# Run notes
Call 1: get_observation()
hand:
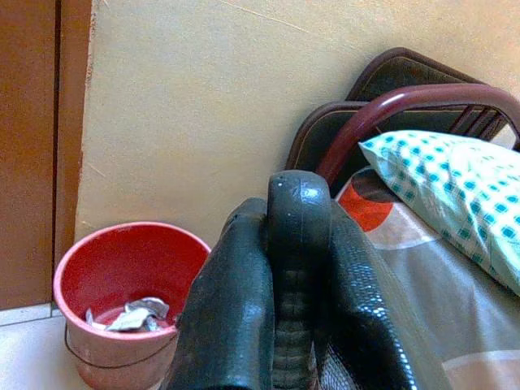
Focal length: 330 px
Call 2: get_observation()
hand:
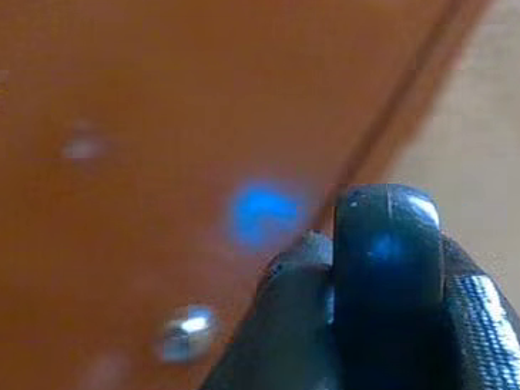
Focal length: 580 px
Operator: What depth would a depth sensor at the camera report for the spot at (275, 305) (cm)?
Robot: Maybe 7.2 centimeters.
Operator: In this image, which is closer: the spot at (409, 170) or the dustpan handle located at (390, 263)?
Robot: Should be the dustpan handle located at (390, 263).
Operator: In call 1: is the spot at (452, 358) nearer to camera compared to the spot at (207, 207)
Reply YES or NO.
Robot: YES
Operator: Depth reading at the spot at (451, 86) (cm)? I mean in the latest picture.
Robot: It's roughly 60.2 centimeters from the lens.
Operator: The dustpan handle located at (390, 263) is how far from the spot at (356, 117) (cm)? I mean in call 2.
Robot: roughly 54.7 centimeters
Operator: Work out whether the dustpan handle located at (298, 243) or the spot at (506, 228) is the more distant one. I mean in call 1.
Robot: The spot at (506, 228) is more distant.
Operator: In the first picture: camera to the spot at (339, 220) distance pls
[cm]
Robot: 7.6 centimeters or so.
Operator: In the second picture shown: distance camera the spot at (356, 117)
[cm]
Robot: Around 60.1 centimeters.
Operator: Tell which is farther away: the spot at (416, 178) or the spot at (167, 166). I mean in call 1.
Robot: the spot at (167, 166)
